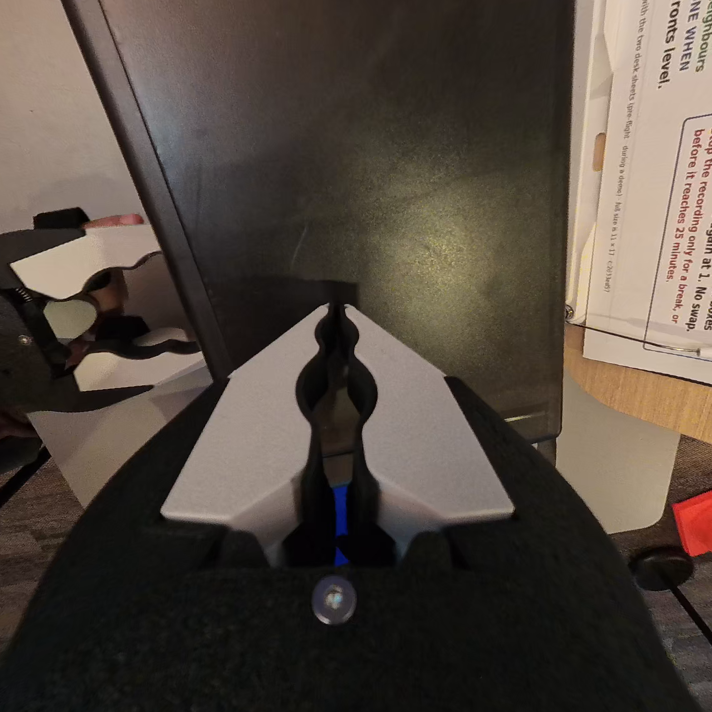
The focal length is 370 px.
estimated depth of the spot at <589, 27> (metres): 0.188
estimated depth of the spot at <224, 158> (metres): 0.125
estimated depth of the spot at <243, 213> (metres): 0.133
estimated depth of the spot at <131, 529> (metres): 0.061
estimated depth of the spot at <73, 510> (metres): 1.239
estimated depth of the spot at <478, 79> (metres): 0.124
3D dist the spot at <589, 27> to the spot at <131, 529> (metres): 0.283
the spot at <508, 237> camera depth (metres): 0.148
